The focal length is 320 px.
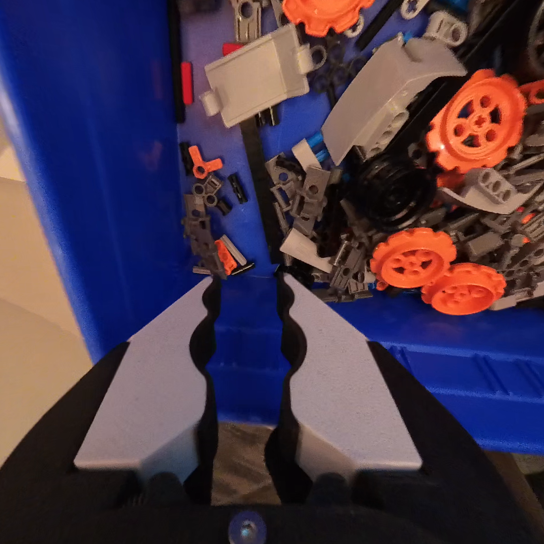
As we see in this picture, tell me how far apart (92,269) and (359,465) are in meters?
0.098

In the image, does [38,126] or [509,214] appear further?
[509,214]

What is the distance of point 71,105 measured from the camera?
89 mm

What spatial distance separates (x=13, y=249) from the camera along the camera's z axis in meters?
0.204

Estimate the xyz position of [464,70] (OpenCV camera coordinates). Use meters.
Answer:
(0.071, -0.074, 0.137)

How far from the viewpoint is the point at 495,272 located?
0.176 m

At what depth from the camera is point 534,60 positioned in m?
0.134

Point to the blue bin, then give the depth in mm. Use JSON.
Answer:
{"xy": [101, 137], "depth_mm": 103}

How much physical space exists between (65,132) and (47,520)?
0.091m

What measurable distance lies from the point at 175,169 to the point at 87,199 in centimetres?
7.7

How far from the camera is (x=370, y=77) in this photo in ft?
0.477

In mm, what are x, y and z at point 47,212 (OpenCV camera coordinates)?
(-61, -15, 85)

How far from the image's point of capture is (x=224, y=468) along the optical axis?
2130 millimetres

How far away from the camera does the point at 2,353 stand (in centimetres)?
63.4

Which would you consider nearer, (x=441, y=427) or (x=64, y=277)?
(x=441, y=427)

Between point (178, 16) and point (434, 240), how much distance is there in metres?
0.150

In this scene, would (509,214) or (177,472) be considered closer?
(177,472)

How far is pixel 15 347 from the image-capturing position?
2.052ft
